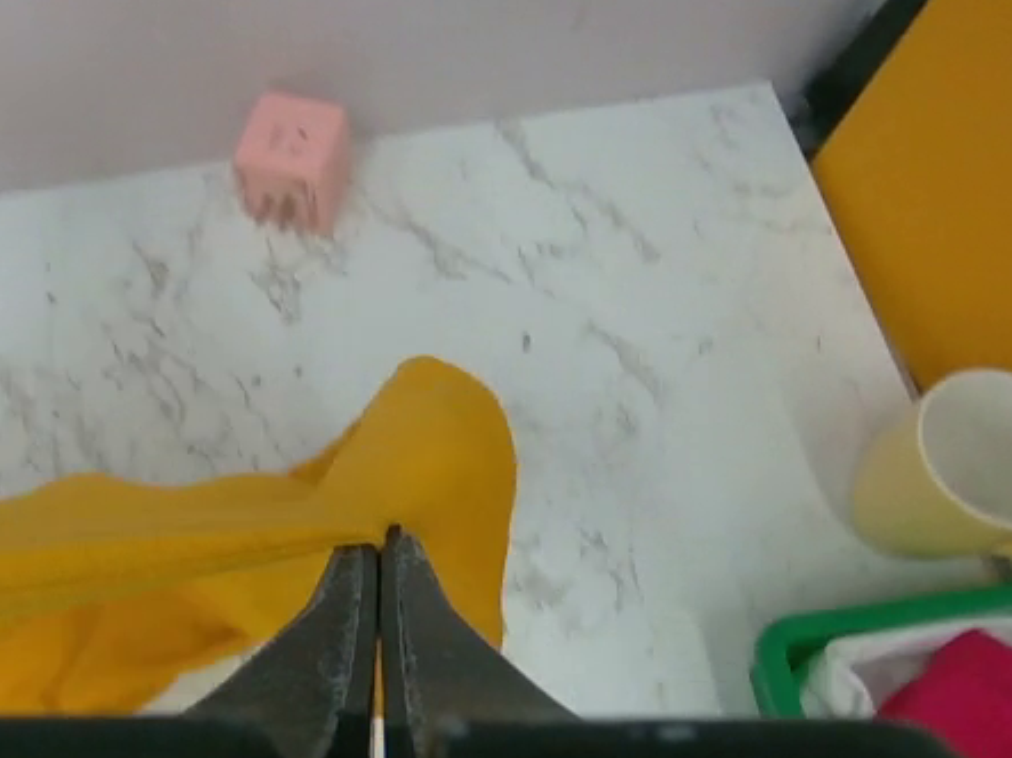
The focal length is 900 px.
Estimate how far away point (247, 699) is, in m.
0.081
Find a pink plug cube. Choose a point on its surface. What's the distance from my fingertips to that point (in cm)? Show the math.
Where the fingertips would meet: at (381, 554), depth ≈ 14.9 cm
Pink plug cube: at (293, 154), depth ≈ 54.3 cm
Ahead = object depth - fingertip depth = 54.3 - 14.9 = 39.4 cm
Right of the fingertips ≈ -5.9 cm
Down from the fingertips ≈ -18.8 cm
Distance = √(ahead² + right² + down²) = √(39.4² + (-5.9)² + (-18.8)²) = 44.1 cm
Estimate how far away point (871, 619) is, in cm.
42.8
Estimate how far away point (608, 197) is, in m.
0.598
